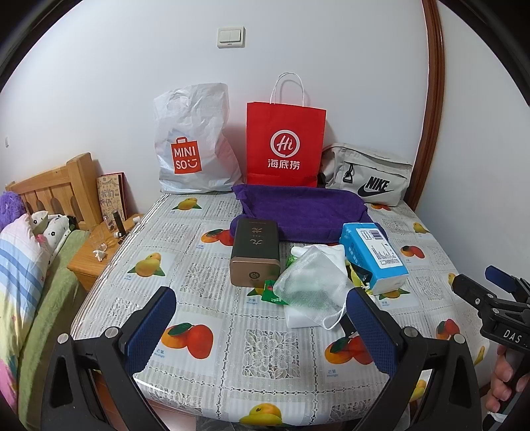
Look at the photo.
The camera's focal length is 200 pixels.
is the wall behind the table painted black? no, the wall is a pale white or light grey.
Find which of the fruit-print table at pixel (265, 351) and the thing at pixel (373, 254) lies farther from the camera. The thing at pixel (373, 254).
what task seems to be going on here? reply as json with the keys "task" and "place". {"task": "sorting or packing items with bags on a table", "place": "bedroom"}
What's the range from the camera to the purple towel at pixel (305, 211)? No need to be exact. Around 55 centimeters.
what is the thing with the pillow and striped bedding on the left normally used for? sleeping or resting
